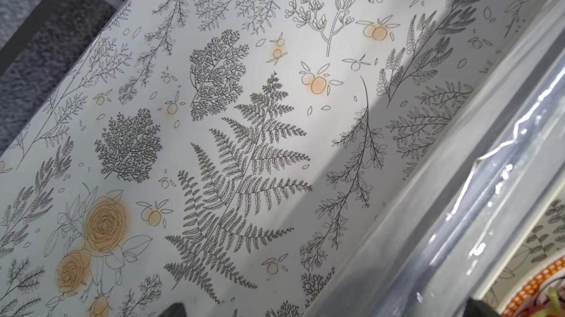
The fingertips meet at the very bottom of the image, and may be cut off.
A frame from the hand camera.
1. to reach the plastic wrap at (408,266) do the jaws go right?
Yes.
2. If the gripper moves 2 inches in the direction it points, is it still short of the plastic wrap, or not?
No.
